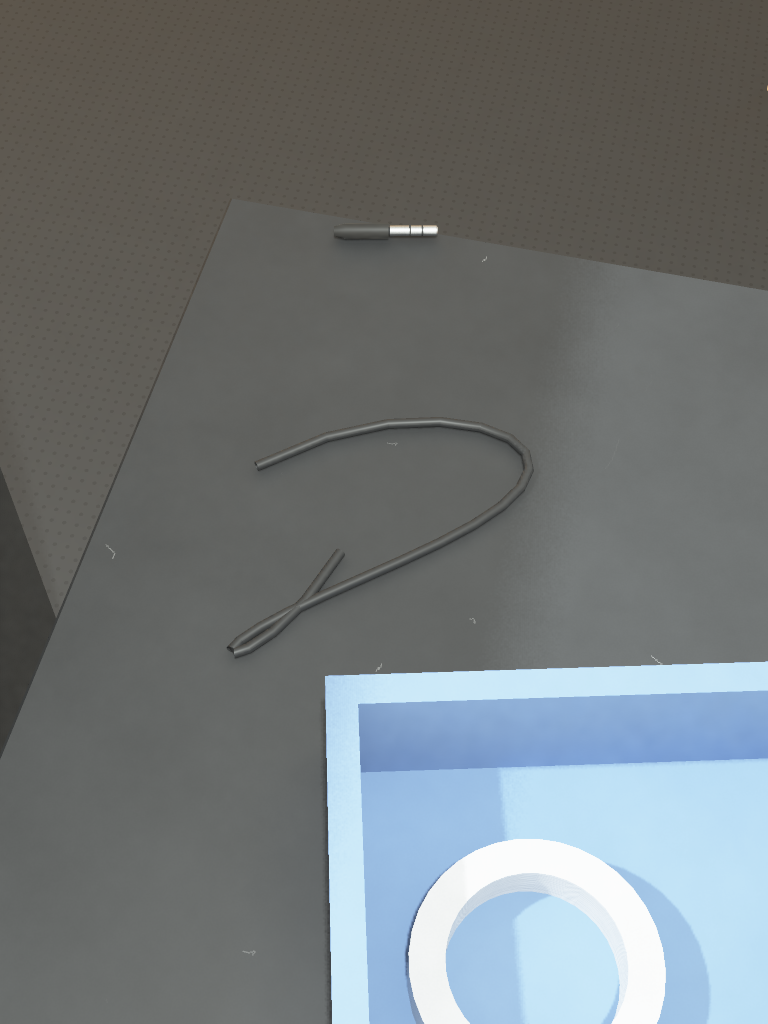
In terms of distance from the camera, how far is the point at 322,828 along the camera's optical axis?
25.04 inches

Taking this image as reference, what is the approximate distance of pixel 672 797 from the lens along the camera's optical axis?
64.3 centimetres

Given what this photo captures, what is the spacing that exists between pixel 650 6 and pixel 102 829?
197.5 centimetres

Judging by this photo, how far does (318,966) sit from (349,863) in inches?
3.09

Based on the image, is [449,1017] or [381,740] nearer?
[449,1017]

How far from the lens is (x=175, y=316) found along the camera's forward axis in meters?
1.874

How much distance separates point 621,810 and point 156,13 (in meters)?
1.912

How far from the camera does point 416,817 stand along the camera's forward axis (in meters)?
0.636

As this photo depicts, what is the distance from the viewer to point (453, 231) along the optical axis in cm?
197.0

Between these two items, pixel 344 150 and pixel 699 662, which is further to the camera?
pixel 344 150

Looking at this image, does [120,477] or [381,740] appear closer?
[381,740]

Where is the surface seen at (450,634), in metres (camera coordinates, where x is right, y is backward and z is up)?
(0.033, -0.693, -0.061)

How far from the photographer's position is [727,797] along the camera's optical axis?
644 millimetres

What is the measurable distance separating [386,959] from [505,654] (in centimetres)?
16.2

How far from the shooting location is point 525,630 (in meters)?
0.695

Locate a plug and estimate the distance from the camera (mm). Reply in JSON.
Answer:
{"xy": [381, 230], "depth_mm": 839}

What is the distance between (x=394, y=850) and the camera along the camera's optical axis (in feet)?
2.059

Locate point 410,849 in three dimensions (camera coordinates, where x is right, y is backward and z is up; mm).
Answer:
(12, -628, -152)
